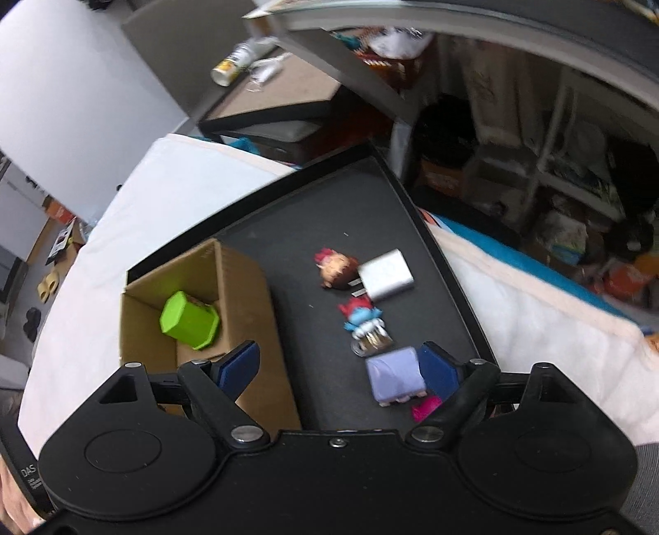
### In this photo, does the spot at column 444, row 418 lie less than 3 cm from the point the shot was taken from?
no

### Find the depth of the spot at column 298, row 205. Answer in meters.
0.369 m

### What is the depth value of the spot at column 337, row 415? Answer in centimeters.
26.7 cm

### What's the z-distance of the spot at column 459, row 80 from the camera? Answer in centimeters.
59.5 cm

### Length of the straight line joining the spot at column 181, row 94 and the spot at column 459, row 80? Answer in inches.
27.3 in

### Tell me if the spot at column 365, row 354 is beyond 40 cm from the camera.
no

